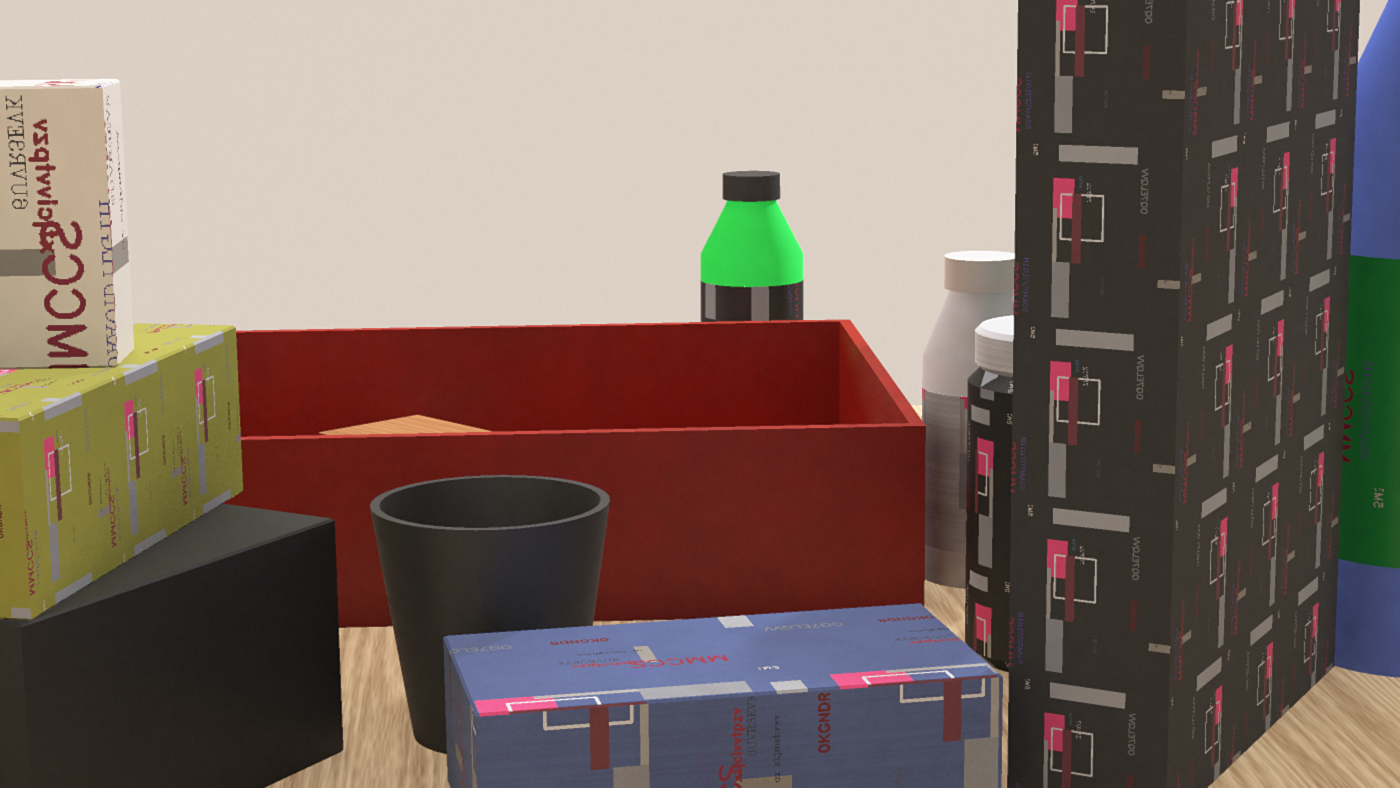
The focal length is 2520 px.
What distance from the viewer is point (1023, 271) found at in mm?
743

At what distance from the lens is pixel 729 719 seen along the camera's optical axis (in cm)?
72.8

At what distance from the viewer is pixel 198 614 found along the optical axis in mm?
760

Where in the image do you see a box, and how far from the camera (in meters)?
(725, 704), 0.727 meters

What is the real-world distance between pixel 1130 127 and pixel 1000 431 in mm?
191

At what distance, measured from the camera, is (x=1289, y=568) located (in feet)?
2.776

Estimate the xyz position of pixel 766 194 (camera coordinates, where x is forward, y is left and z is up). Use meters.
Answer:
(1.296, -0.034, 0.103)

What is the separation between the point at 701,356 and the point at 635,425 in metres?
0.047

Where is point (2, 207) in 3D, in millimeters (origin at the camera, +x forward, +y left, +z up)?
(752, 208, 56)

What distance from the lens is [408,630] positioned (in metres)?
0.820

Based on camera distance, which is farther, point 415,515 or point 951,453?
point 951,453

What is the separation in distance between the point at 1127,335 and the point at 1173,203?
41 mm

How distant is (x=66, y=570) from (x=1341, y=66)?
1.471 ft

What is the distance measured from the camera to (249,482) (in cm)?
96.1

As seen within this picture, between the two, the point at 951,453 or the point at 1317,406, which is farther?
the point at 951,453

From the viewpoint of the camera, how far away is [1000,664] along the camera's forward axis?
0.906m

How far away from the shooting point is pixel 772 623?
799mm

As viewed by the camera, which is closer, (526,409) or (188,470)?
(188,470)
